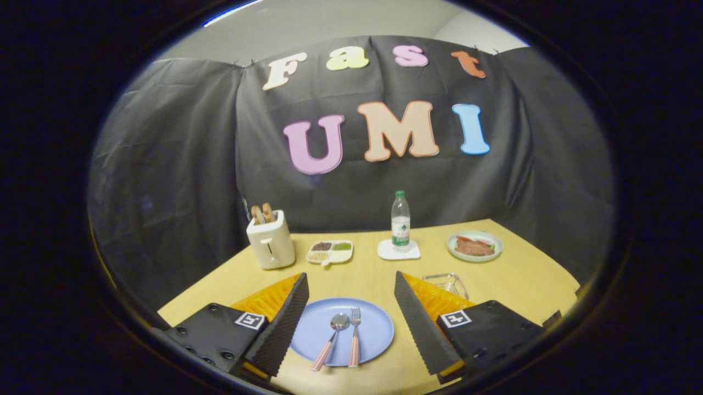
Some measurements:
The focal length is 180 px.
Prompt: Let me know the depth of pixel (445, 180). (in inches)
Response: ~28.5 inches.

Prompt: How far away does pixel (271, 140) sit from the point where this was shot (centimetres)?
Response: ~76.4 centimetres.

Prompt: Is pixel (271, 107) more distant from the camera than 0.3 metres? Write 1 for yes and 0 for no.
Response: 1

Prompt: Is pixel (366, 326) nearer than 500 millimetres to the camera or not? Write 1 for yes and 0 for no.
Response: 1

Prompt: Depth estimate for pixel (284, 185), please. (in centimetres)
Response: ~82.0 centimetres.

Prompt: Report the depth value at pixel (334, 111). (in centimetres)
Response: ~69.7 centimetres.

